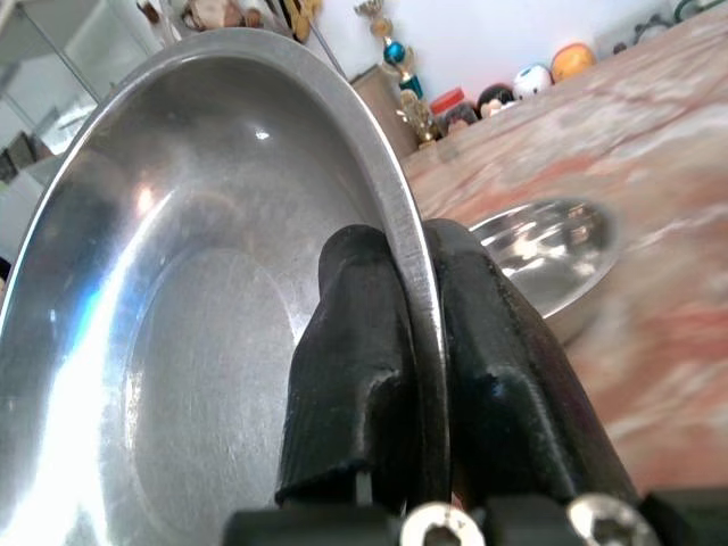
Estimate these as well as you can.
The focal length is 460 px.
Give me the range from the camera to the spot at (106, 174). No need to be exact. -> Maybe 173 mm.
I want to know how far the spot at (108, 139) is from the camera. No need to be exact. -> Maybe 164 mm.
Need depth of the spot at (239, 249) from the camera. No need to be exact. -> Close to 146 mm.
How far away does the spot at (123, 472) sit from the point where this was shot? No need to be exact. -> 164 mm or so.
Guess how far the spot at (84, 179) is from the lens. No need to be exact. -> Its depth is about 174 mm.
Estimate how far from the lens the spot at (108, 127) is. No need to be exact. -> The depth is 161 mm.
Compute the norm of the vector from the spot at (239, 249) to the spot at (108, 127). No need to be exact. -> Best guess: 68 mm.
